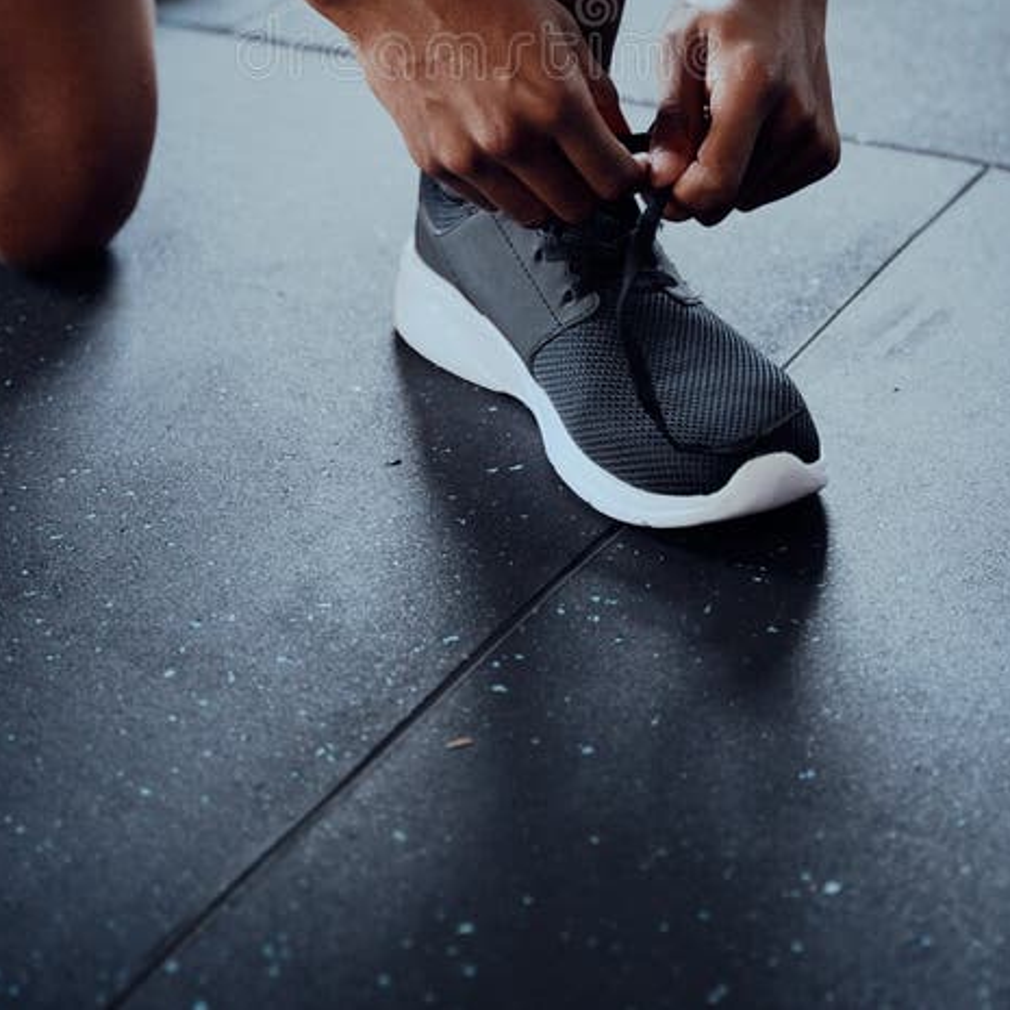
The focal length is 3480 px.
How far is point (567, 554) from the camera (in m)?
1.558
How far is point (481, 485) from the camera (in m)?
1.614
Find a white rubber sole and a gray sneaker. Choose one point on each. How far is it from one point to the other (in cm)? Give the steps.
White rubber sole: at (585, 476), depth ≈ 158.1 cm
Gray sneaker: at (607, 359), depth ≈ 159.0 cm
Offset across the image ≈ 5.3 cm
Depth offset = 159.0 − 158.1 = 0.9 cm
Distance = √(offset across the image² + depth offset²) = √(5.3² + 0.9²) = 5.4 cm
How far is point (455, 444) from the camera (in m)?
1.648
